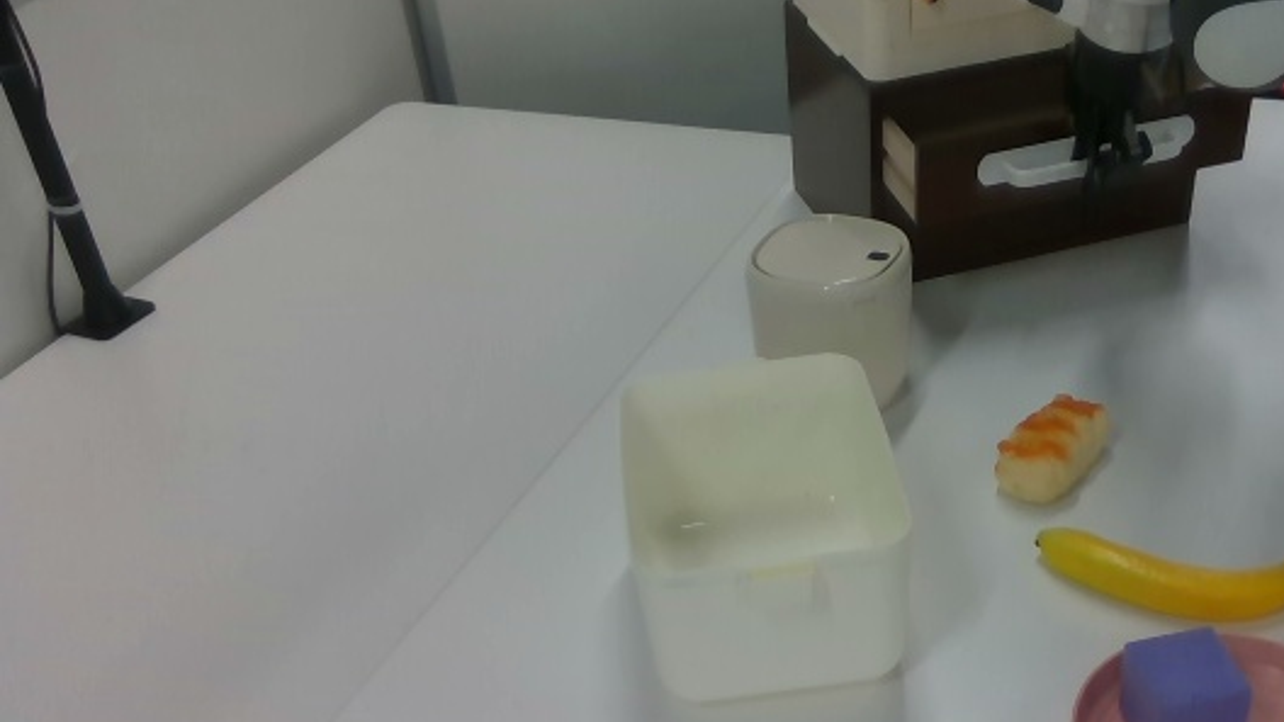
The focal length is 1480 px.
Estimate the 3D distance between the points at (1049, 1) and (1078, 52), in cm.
5.2
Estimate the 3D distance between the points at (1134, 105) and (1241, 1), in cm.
22.5
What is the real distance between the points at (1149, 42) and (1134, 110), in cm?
8.2
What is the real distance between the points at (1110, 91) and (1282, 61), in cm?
20.5
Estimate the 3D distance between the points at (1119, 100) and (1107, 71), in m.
0.03
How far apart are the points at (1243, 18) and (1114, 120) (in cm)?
23.3
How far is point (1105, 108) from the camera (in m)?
1.21
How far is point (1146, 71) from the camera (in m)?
1.16
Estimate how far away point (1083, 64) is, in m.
1.17
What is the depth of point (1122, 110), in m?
1.19
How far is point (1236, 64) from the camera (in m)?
0.99
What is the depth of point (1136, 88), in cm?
116.9
